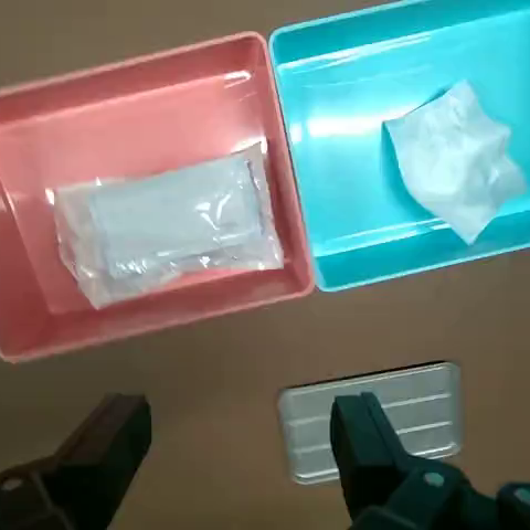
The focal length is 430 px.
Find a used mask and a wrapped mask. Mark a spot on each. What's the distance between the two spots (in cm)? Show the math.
Used mask: at (455, 159), depth: about 47.3 cm
Wrapped mask: at (167, 228), depth: about 46.3 cm
Difference across the image: about 32.7 cm
Depth difference = 47.3 - 46.3 = 1.0 cm
Total distance = sqrt(difference across the image^2 + depth difference^2) = sqrt(32.7^2 + 1.0^2) = 32.7 cm
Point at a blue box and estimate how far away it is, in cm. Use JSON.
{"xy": [421, 252], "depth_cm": 46.7}
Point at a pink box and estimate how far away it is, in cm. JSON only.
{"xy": [151, 320], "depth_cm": 43.5}
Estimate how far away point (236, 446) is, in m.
0.576
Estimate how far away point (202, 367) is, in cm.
54.6
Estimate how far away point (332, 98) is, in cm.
47.4
